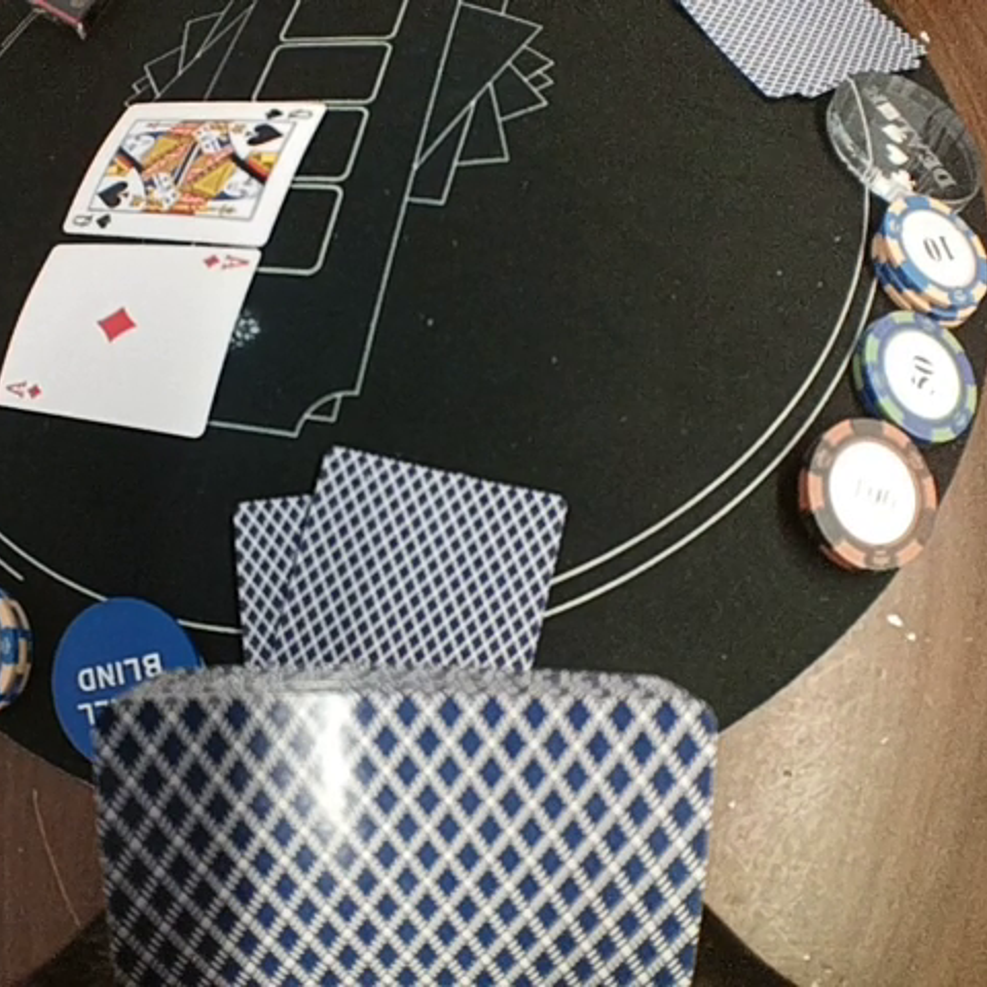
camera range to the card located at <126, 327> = 20 centimeters
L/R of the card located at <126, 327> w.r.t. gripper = left
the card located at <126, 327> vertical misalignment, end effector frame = up: 6 centimeters
